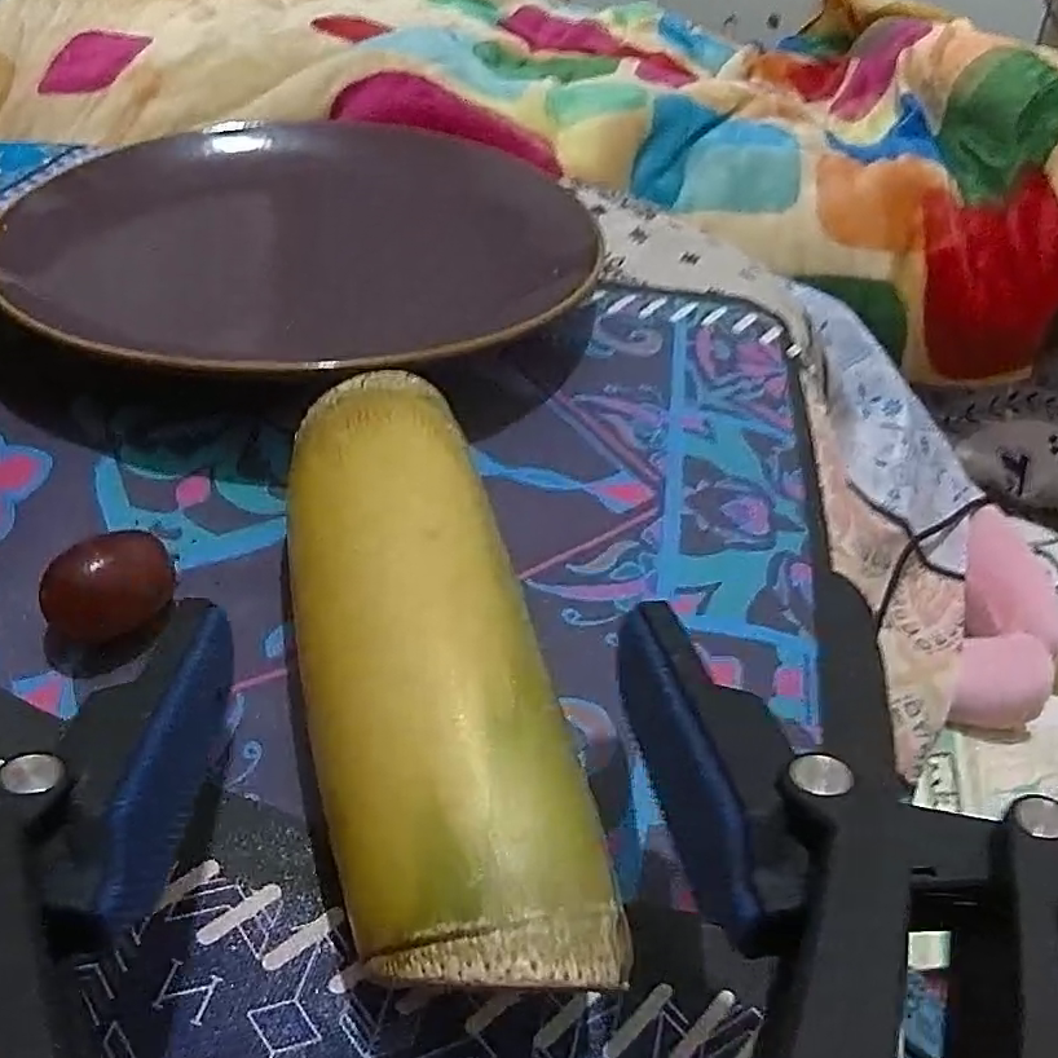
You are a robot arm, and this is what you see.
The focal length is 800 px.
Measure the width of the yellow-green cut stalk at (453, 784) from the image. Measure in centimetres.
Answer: 3.5
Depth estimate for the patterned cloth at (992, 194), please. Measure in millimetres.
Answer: 467
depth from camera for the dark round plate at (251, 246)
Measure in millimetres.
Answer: 253
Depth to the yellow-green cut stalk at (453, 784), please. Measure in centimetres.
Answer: 8.8
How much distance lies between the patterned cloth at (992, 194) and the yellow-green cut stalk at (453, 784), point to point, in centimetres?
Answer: 60.9
